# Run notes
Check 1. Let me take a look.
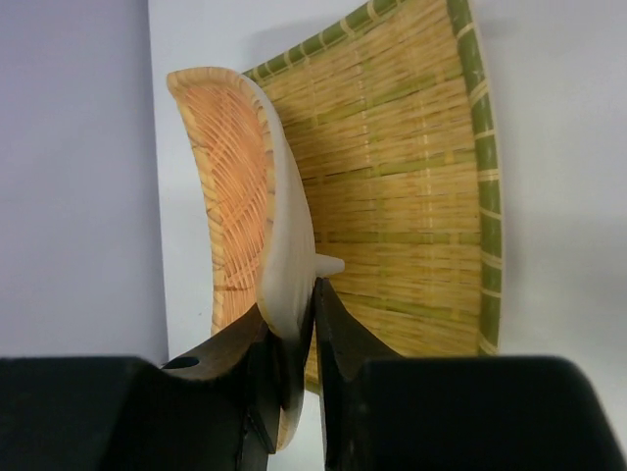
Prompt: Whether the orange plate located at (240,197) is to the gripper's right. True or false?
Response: false

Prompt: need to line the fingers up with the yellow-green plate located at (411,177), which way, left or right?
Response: right

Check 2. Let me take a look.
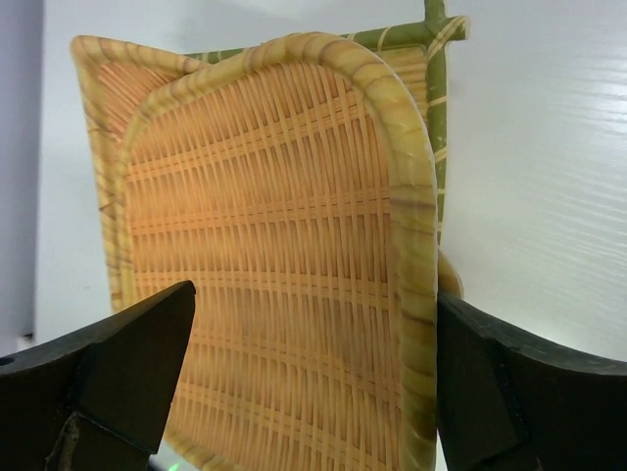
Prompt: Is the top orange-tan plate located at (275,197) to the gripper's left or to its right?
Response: left

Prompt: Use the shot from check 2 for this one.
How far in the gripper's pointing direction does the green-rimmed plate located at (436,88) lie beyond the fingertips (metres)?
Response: 0.066 metres

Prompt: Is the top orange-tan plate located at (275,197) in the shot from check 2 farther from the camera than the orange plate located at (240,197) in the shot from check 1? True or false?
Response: false

